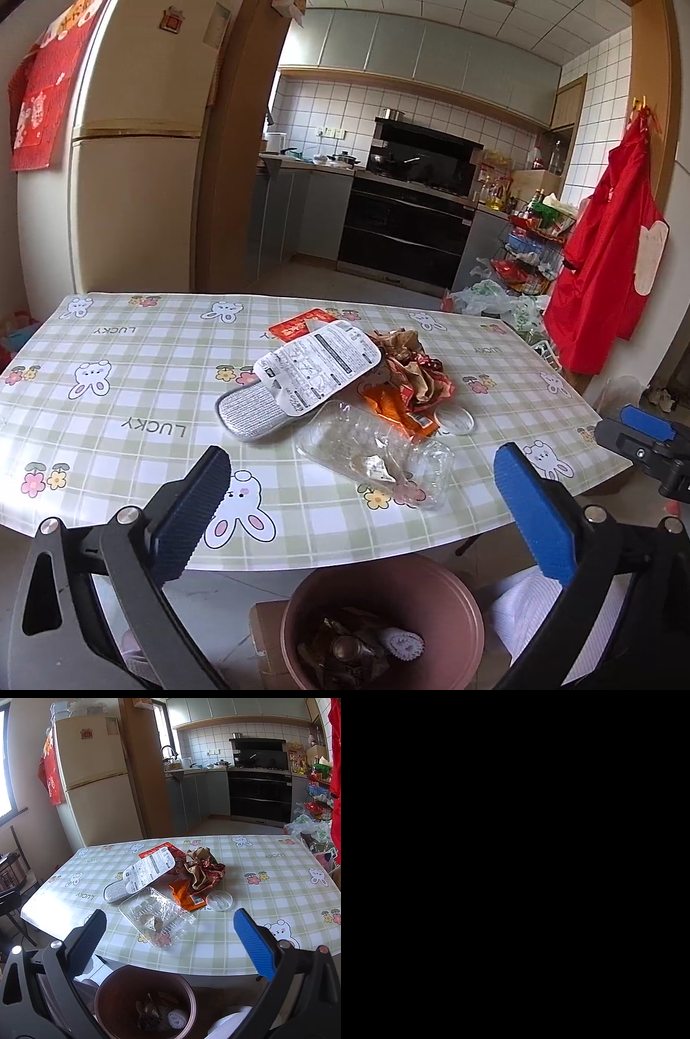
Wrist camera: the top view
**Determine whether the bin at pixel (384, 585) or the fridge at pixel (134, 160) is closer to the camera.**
The bin is in front.

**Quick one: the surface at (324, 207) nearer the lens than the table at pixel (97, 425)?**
no

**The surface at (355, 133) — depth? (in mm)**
I'd say 2410mm.

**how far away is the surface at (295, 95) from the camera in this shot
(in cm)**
229.0cm.

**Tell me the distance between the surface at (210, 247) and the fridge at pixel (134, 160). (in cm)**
About 48.2cm apart.

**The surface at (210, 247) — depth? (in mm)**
Its depth is about 1066mm.

